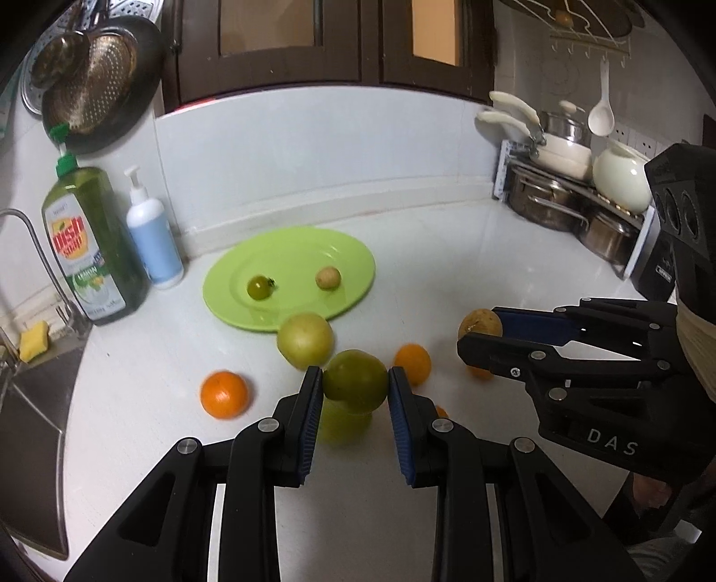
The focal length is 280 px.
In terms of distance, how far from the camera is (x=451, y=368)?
0.796 ft

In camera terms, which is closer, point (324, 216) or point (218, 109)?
point (218, 109)

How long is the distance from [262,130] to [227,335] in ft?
1.034

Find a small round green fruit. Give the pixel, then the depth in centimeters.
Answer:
(355, 379), 10.9 centimeters

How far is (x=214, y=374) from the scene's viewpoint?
197 mm

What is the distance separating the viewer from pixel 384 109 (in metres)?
0.406

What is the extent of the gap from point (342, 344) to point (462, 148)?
0.537 meters

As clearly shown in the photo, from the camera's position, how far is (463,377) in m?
0.234

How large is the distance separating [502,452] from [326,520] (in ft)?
0.467

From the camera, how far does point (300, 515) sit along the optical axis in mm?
145

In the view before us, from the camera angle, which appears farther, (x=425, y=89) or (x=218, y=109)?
(x=425, y=89)

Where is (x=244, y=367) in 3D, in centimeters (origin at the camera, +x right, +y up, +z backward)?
(-10.6, -6.1, -24.5)

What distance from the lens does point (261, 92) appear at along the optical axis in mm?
311

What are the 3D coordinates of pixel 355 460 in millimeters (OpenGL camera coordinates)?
(1, -115, -180)

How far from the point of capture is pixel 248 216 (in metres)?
0.423

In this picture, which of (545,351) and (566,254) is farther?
(566,254)

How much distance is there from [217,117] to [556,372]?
0.474 metres

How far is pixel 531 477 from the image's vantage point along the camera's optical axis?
50 millimetres
